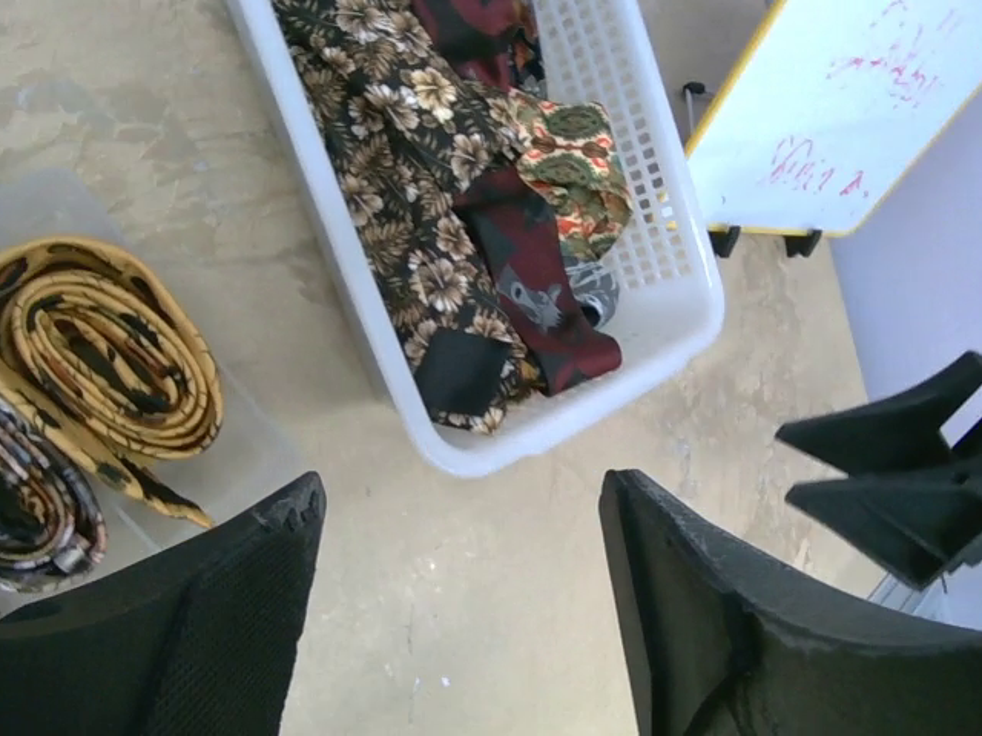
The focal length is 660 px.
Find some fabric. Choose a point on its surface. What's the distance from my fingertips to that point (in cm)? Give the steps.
Where the fingertips would meet: pixel (475, 486), depth ≈ 14.8 cm
Fabric: pixel (82, 338), depth ≈ 28.0 cm
Ahead = object depth - fingertip depth = 28.0 - 14.8 = 13.2 cm
Right of the fingertips ≈ -17.5 cm
Down from the fingertips ≈ -4.1 cm
Total distance = √(ahead² + right² + down²) = √(13.2² + (-17.5)² + (-4.1)²) = 22.3 cm
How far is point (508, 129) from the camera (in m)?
0.388
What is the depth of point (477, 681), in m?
0.441
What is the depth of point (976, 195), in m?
0.682
